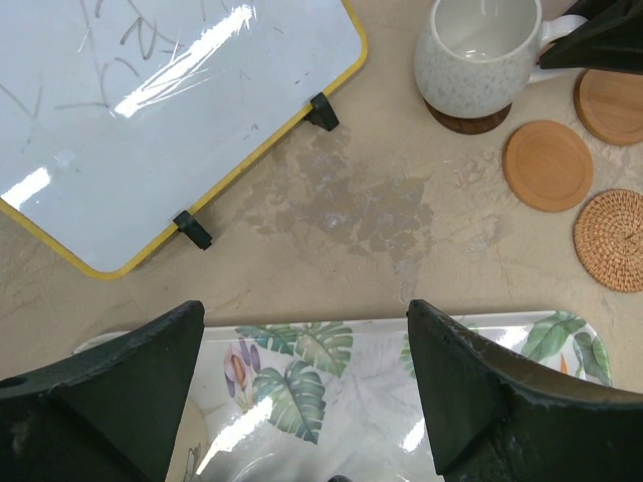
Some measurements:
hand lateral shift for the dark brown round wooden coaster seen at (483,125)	6.3 inches right
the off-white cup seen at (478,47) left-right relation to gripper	Right
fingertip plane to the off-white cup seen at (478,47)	10.4 inches
